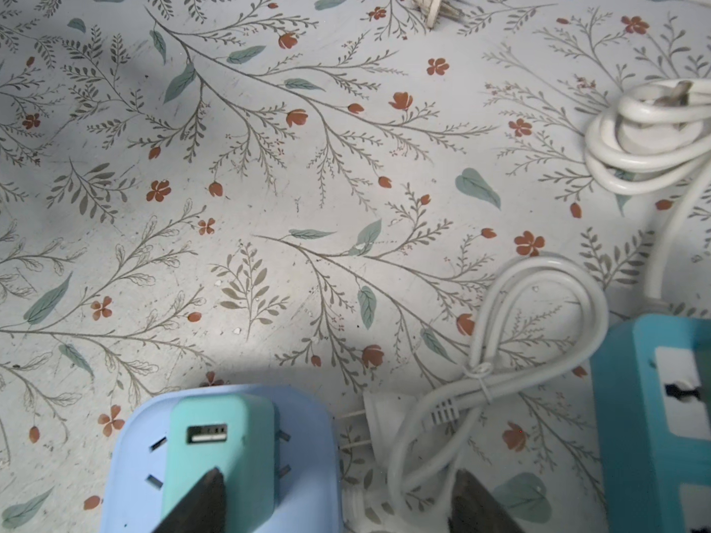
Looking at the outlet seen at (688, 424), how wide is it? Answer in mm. around 15 millimeters
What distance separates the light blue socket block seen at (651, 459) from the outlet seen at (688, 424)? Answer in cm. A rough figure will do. around 2 centimeters
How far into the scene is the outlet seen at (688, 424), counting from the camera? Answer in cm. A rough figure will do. around 14 centimeters
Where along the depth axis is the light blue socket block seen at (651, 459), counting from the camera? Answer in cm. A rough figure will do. around 13 centimeters
